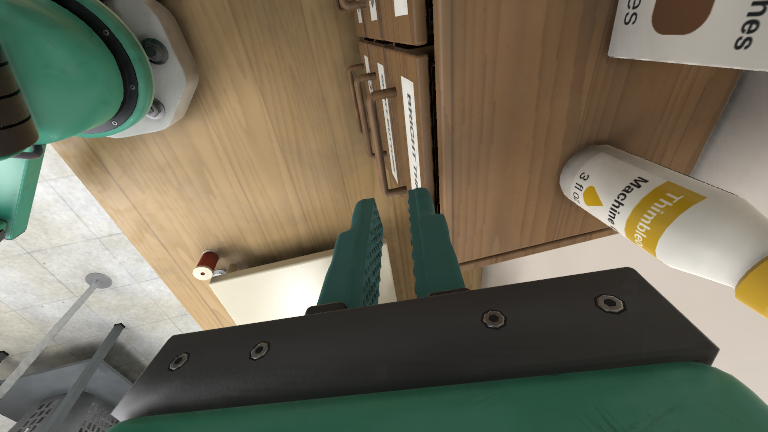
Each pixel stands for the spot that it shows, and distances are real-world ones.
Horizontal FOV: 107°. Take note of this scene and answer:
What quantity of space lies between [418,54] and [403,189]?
125 millimetres

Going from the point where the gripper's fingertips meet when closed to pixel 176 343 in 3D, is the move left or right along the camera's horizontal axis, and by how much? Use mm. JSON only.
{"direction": "left", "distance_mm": 58}

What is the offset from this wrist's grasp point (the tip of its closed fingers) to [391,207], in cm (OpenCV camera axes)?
(0.8, -1.3, 38.8)

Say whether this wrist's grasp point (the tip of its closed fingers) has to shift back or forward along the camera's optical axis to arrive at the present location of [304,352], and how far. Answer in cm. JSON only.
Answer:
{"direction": "back", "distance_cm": 9.2}

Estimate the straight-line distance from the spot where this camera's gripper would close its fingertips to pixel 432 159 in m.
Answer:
0.054

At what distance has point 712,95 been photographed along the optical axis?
0.597 ft

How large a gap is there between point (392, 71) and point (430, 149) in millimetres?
77

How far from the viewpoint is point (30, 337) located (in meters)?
1.584

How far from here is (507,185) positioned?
0.190 m

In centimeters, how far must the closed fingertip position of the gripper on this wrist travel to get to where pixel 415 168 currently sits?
6.6

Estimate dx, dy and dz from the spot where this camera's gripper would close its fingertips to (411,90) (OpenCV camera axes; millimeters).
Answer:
(11, -72, 20)

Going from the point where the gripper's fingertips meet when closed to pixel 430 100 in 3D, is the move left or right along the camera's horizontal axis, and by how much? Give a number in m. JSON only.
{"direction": "right", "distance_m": 0.022}

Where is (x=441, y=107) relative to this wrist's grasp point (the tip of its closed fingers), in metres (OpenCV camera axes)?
(0.025, -0.055, 0.003)

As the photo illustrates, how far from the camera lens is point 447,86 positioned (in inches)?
5.85

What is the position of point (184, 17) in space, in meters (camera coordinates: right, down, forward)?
(-0.237, -0.236, 0.342)

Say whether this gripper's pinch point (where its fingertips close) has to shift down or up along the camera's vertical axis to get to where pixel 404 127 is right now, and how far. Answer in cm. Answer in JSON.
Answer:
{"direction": "up", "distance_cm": 6.3}

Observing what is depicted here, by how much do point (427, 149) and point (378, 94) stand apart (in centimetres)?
6.6

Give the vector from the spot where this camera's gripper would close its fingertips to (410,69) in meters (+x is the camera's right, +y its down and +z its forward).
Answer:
(0.009, -0.081, 0.014)

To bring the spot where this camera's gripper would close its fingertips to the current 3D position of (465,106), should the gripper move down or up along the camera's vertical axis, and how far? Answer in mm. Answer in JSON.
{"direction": "up", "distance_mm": 56}

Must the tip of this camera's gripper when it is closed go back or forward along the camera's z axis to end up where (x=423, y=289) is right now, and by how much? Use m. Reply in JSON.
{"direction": "back", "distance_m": 0.067}
